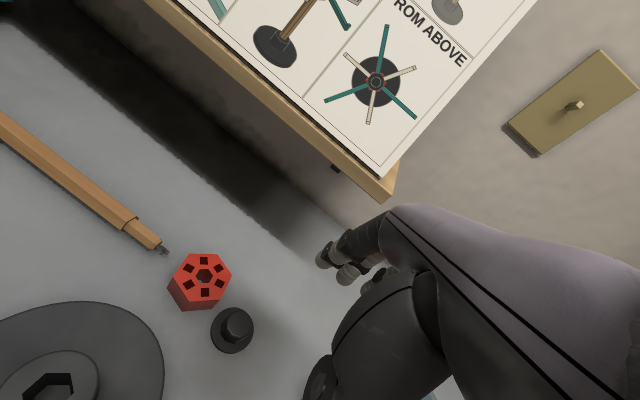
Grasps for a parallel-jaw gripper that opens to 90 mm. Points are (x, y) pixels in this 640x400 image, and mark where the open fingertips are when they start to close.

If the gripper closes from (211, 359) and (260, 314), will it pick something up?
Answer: Yes

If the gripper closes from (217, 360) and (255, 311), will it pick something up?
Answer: Yes

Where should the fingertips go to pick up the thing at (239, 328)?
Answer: [[216, 353], [251, 311]]

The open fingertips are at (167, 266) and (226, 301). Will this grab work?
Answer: Yes

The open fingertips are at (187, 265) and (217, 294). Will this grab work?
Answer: No

